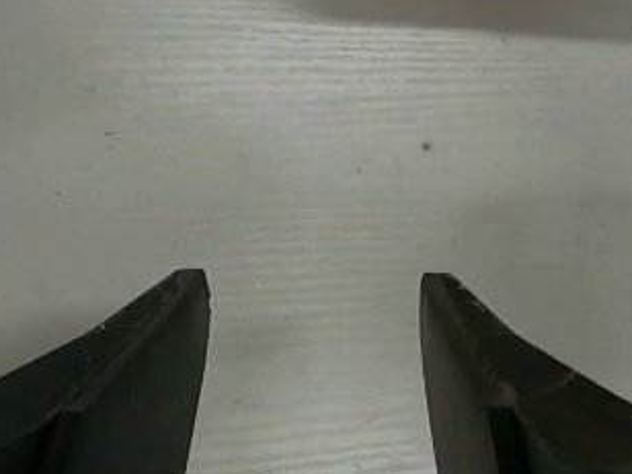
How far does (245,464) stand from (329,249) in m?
0.06

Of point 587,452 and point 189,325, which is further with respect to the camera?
point 189,325

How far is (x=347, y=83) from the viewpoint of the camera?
0.20m

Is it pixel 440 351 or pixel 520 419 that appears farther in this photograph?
pixel 440 351

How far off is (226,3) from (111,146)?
45 millimetres

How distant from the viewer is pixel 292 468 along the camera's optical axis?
8.08 inches

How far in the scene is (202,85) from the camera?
194 millimetres

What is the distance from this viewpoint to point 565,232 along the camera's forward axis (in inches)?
8.84

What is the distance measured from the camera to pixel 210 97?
0.20 meters

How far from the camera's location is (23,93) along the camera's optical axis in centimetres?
18.3

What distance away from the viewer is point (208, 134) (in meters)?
0.20

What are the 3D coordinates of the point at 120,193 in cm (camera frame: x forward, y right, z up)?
(19.0, -4.6, 1.0)

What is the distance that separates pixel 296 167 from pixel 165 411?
95mm

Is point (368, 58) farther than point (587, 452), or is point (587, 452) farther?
point (368, 58)

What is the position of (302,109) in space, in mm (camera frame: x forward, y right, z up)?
(202, -3, 32)

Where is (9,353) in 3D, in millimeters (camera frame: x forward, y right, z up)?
(185, -69, -26)

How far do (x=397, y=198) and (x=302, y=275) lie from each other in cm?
3.2

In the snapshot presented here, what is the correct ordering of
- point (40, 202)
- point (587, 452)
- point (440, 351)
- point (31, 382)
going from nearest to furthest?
point (587, 452)
point (31, 382)
point (440, 351)
point (40, 202)

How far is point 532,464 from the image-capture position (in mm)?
67

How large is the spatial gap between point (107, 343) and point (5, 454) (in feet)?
0.13

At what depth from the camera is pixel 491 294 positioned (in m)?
0.22

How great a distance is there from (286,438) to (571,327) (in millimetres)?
87

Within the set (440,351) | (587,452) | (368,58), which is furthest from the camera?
(368,58)
